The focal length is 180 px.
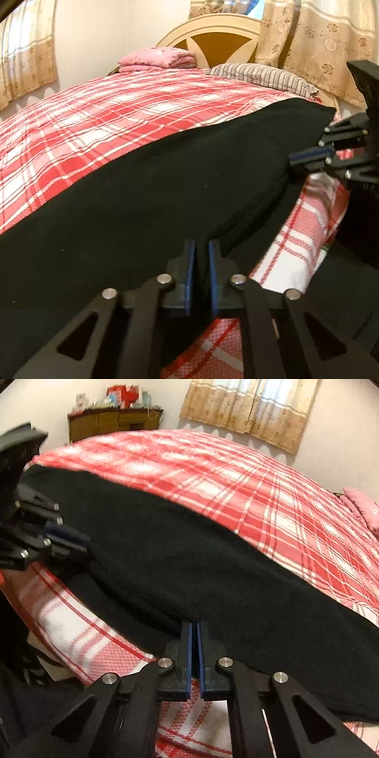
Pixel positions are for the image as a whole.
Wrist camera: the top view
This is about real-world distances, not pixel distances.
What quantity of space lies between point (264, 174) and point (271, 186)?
16mm

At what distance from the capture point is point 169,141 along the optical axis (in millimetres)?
223

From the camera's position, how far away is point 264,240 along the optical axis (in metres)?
0.133

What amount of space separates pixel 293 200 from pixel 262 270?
0.087 meters

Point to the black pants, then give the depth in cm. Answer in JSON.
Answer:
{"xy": [148, 186], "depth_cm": 16.4}

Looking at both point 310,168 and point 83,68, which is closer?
point 310,168

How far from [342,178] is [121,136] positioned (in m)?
0.296

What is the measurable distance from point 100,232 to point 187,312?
9.7 centimetres

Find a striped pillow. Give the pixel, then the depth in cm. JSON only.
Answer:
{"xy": [262, 74], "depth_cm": 73.0}

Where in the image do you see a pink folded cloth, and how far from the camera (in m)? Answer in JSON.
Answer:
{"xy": [157, 60], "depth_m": 1.007}

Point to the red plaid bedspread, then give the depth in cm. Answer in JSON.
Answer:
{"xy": [76, 116], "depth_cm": 34.8}

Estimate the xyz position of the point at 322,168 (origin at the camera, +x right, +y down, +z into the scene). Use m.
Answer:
(0.146, -0.025, 0.155)

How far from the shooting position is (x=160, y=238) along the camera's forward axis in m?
0.127

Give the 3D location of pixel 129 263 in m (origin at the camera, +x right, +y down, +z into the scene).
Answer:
(-0.043, 0.051, 0.112)

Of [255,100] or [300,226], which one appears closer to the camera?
[300,226]

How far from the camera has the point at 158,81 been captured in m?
0.643

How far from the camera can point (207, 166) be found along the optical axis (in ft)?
0.605

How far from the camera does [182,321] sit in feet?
0.279

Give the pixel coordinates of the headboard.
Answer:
(221, 35)

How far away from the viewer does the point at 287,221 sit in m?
0.147

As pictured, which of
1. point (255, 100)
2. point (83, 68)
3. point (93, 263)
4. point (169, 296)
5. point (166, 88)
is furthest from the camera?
point (83, 68)

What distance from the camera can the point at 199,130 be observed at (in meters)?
0.245
